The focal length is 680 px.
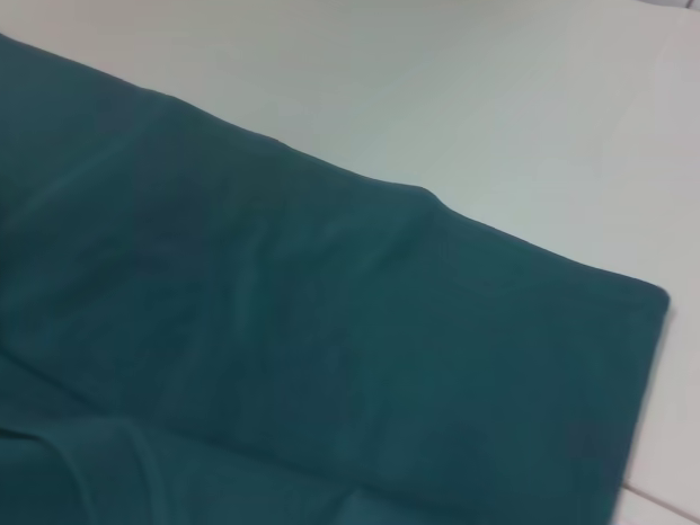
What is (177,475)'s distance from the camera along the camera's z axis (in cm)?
28.8

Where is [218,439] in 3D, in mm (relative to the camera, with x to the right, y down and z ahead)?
(-58, 78, 303)

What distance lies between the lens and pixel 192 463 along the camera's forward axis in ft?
0.96

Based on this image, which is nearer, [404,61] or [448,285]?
[448,285]

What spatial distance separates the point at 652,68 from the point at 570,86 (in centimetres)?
10.3

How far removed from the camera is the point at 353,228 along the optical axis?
0.41 meters

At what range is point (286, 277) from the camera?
1.245ft

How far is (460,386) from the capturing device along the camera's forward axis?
34.1 centimetres

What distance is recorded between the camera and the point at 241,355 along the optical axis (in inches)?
13.31

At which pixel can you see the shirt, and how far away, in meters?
(329, 350), 0.347 meters

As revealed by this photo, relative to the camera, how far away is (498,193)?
463 millimetres

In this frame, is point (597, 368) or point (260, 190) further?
point (260, 190)

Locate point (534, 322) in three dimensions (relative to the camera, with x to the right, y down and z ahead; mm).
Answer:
(102, 33, 378)

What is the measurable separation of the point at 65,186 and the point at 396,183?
202 mm

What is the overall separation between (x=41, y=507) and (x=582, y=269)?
12.33 inches

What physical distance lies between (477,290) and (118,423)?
203mm

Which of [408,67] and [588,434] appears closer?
[588,434]

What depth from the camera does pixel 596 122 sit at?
546 millimetres
